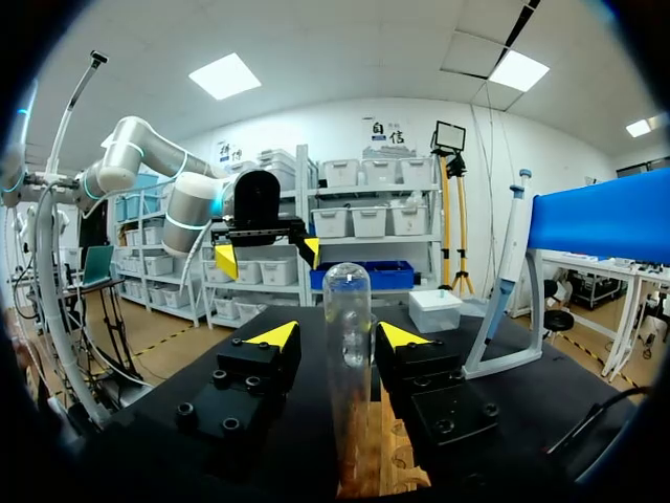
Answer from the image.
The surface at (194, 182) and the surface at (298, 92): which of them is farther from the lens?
the surface at (298, 92)
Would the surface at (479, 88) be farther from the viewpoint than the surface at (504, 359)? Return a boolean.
true
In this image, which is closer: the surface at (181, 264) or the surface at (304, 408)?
the surface at (304, 408)
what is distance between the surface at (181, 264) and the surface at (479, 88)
roughly 14.9ft
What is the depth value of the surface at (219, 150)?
roughly 8.3ft
